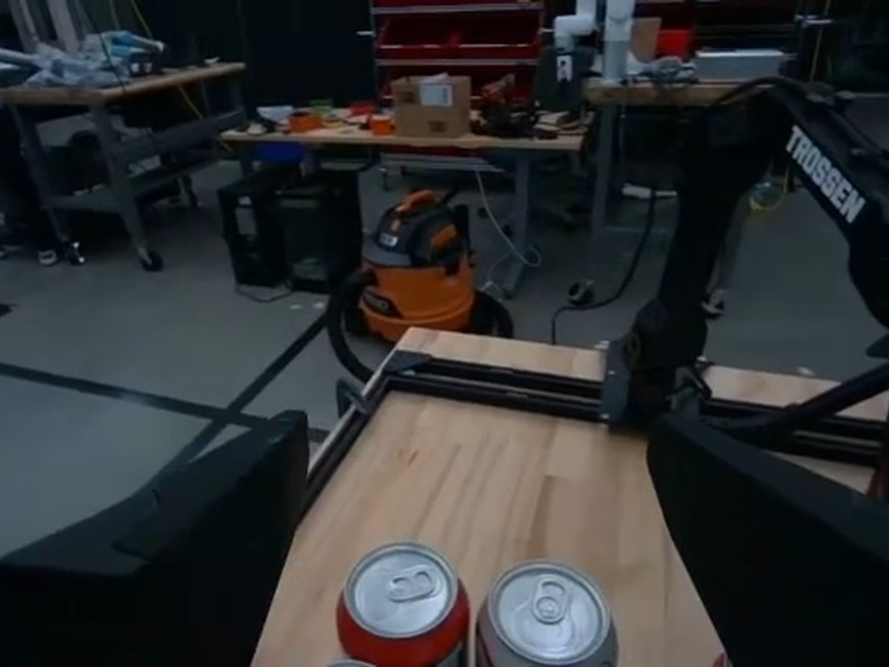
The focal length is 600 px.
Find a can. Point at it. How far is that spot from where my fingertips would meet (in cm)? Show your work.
Where the fingertips would meet: at (485, 443), depth ≈ 11.0 cm
Can: at (543, 623), depth ≈ 26.2 cm
Ahead = object depth - fingertip depth = 26.2 - 11.0 = 15.2 cm
Right of the fingertips ≈ 4.0 cm
Down from the fingertips ≈ 10.6 cm
Total distance = sqrt(ahead^2 + right^2 + down^2) = sqrt(15.2^2 + 4.0^2 + 10.6^2) = 19.0 cm
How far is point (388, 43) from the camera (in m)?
4.128
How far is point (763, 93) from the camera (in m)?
0.484
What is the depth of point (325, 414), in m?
2.203
